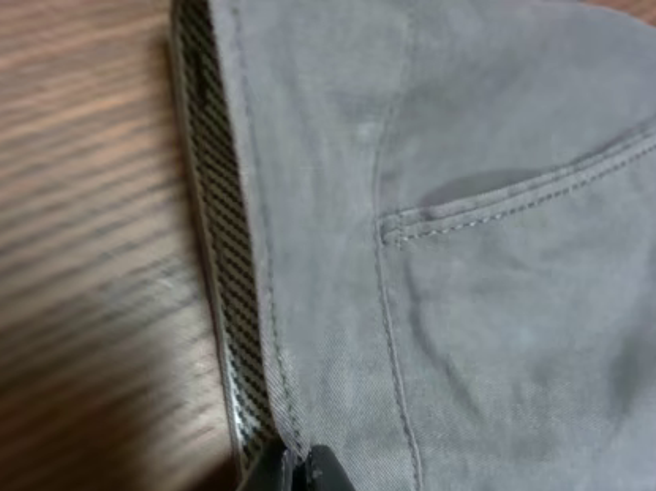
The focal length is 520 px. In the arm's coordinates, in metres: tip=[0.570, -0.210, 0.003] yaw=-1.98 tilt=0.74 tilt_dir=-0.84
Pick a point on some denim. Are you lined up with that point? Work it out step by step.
Denim: at (522, 160)
Where the gripper would land, going straight down: (283, 462)
Offset right in the picture: about 0.064 m
Offset up in the picture: about 0.074 m
Picture right, in the arm's axes = (cos(yaw), sin(yaw)) = (cos(-1.98), sin(-1.98)) = (-0.398, -0.917)
Picture up, in the arm's axes = (-sin(yaw), cos(yaw)) = (0.917, -0.398)
Move = offset right * picture right + offset up * picture up = 0.064 * (-0.398, -0.917) + 0.074 * (0.917, -0.398) = (0.042, -0.088) m
Target = tip + move = (0.570, -0.210) + (0.042, -0.088) = (0.612, -0.298) m
Length of the move = sqrt(0.042^2 + (-0.088)^2) = 0.098 m
Lined up (within 0.02 m)? 0.098 >= 0.02, so no
